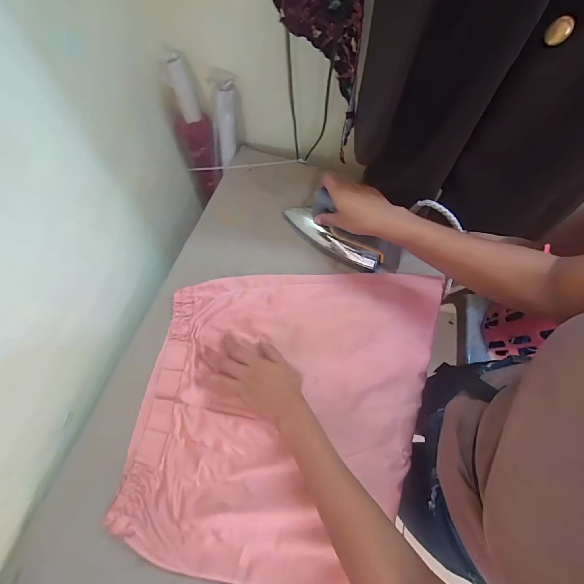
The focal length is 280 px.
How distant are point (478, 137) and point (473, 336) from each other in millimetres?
656

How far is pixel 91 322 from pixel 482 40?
0.63m

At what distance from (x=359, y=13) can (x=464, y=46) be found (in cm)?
13.4

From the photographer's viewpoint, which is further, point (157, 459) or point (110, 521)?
point (157, 459)

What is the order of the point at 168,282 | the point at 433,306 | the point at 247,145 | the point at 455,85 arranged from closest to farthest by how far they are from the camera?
1. the point at 455,85
2. the point at 433,306
3. the point at 168,282
4. the point at 247,145

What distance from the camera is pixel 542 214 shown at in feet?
1.55

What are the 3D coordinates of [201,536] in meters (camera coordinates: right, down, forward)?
(-0.121, 0.329, 0.378)

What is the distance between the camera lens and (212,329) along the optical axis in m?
0.47

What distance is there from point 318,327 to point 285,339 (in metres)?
0.06

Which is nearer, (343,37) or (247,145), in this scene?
(343,37)

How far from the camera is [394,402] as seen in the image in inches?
17.15

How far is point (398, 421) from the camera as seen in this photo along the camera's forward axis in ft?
1.41

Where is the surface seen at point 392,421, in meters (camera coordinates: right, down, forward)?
(0.152, 0.197, 0.427)

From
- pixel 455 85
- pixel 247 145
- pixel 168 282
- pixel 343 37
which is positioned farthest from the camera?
pixel 247 145

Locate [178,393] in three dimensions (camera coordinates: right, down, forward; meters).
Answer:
(-0.178, 0.158, 0.440)

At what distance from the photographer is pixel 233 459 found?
0.41 meters

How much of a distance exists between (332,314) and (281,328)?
3.50 inches

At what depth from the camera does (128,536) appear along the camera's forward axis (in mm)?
365

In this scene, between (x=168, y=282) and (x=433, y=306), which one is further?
(x=168, y=282)

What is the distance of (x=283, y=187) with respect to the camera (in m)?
0.56

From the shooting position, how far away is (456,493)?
0.32 meters

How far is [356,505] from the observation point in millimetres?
298

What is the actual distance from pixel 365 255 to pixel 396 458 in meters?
0.33
